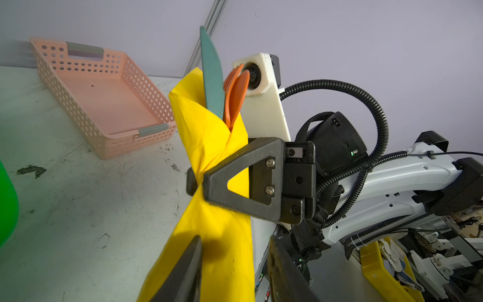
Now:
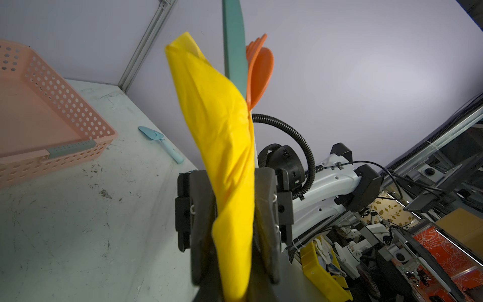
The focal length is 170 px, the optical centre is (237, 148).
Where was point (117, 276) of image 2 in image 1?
hidden
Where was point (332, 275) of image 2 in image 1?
[403, 286]
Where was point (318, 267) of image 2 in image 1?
[383, 271]
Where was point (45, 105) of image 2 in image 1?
[135, 97]
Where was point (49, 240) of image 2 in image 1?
[141, 196]
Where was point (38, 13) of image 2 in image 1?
[129, 25]
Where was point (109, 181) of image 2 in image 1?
[178, 157]
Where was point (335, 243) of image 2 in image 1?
[412, 251]
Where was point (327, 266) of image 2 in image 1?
[396, 273]
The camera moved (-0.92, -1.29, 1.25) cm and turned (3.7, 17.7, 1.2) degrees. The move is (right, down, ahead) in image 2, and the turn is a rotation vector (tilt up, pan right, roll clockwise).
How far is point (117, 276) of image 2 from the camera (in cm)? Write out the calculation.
In image 1: hidden, so can't triangulate
Depth by eye ≈ 30.0 cm
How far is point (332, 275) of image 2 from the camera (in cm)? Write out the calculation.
In image 1: (403, 286)
Lens distortion: small, but non-square pixels can throw off triangulation
Depth by eye ≈ 75.2 cm
